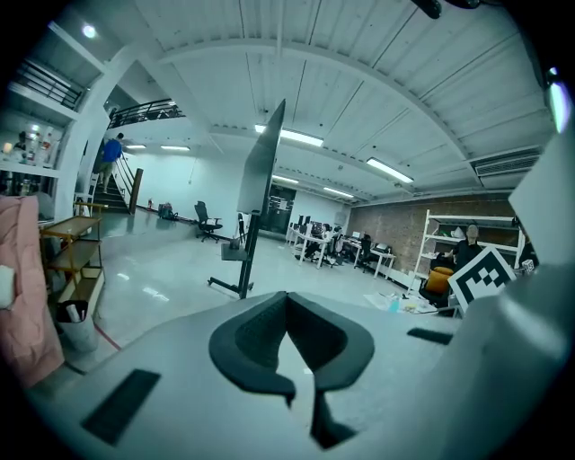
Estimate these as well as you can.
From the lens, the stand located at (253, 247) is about 4 feet away.
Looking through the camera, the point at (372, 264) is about 15 feet away.
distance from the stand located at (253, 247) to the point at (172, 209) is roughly 13 feet
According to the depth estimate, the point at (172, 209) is 11 feet from the camera.
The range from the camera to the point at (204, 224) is 11 feet.
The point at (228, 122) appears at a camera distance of 8 feet.
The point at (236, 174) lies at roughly 13 feet from the camera.
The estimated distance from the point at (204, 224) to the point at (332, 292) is 11 feet.
